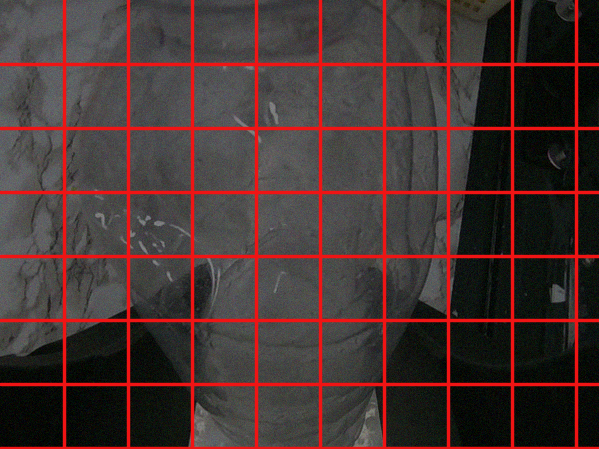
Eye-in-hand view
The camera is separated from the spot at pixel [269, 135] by 35.0 cm.
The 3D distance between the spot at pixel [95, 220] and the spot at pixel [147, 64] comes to 15.8 cm.
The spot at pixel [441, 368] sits 6.1 cm from the camera.
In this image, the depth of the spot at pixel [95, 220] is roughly 32.0 cm.
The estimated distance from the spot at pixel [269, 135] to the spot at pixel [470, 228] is 19.5 cm.
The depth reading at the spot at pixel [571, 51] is 34.7 cm.
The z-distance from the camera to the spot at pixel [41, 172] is 33.0 cm.
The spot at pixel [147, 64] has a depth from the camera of 37.3 cm.
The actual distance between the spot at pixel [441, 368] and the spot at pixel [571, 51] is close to 40.2 cm.
